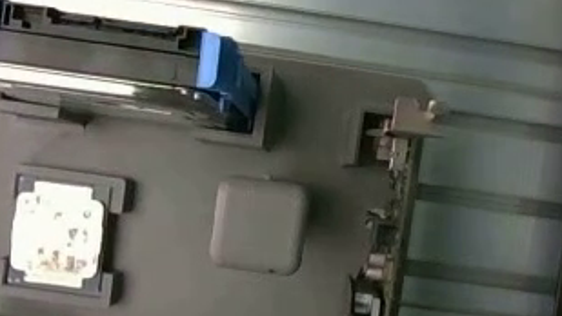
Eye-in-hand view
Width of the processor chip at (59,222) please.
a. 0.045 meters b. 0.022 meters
a.
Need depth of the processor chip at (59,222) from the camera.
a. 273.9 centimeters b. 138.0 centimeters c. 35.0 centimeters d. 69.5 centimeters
c.
